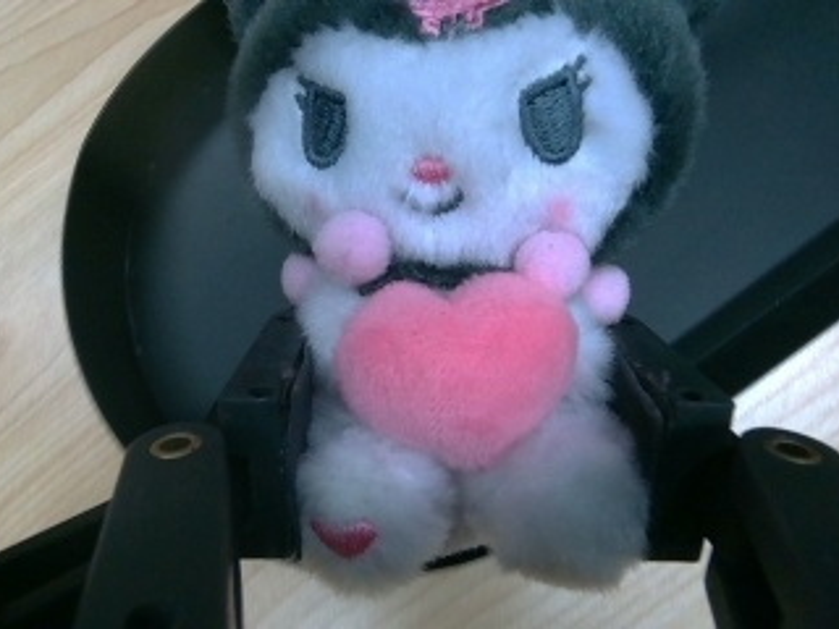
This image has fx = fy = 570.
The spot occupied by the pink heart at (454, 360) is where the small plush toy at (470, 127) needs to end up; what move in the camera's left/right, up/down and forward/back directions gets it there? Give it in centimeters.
Left: 0.2 centimeters, then down: 2.6 centimeters, then back: 0.2 centimeters

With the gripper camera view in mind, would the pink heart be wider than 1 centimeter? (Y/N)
Y

